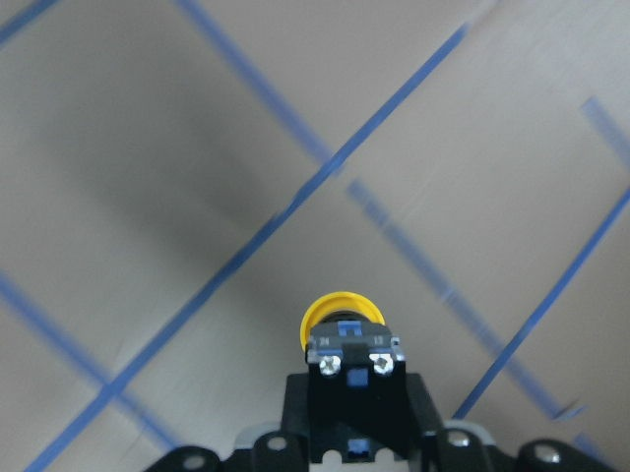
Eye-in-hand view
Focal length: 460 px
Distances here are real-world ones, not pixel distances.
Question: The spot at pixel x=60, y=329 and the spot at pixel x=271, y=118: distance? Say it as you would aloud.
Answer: Twenty-three centimetres

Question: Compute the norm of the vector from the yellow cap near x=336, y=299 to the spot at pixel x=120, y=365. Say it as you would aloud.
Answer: Twenty-two centimetres

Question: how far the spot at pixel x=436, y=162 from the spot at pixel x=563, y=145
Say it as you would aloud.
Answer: Thirteen centimetres

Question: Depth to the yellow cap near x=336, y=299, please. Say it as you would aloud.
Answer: Twenty-one centimetres

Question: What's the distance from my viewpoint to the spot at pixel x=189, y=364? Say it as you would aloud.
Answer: Thirty-five centimetres

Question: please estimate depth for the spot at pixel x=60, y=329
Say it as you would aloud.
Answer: Thirty-four centimetres

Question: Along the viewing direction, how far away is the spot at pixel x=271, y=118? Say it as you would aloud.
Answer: Thirty-eight centimetres

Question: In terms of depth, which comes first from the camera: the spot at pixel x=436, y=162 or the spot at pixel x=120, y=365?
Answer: The spot at pixel x=120, y=365

